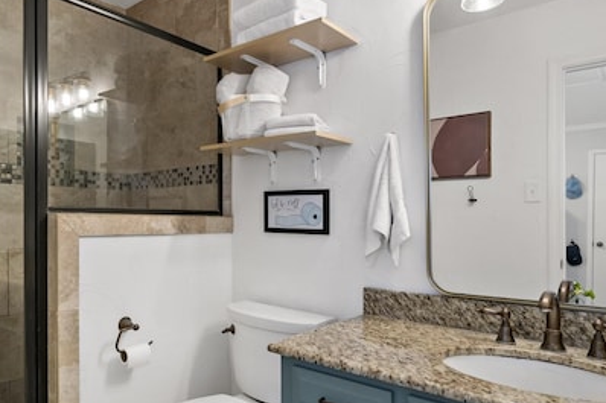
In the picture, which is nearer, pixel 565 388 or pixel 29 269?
pixel 565 388

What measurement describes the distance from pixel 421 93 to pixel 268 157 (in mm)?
742

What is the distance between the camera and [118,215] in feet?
5.65

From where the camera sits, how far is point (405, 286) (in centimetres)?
168

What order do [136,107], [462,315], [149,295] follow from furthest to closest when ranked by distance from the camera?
1. [136,107]
2. [149,295]
3. [462,315]

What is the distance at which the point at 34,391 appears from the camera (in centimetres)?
152

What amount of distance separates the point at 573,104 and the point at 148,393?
186 cm

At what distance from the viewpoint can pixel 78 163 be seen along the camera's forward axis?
70.8 inches

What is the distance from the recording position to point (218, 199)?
226 cm

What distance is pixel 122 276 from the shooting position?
5.67 feet

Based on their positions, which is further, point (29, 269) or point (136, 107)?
point (136, 107)

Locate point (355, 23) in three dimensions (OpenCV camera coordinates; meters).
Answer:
(0.20, -0.71, 1.87)

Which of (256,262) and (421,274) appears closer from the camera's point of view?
(421,274)

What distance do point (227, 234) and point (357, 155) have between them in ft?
2.63

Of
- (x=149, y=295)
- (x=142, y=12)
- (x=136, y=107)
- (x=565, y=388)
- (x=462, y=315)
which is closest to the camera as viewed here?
(x=565, y=388)

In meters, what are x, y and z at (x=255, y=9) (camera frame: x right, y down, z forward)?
(-0.20, -0.77, 1.83)

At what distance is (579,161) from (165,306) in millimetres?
1605

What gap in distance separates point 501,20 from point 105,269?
165 cm

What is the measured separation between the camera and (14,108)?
163 centimetres

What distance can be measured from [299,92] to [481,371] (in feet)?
4.39

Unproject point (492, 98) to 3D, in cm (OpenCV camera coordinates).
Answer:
(61, -33, 152)

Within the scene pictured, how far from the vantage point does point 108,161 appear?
6.43 feet

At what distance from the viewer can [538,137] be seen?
143cm
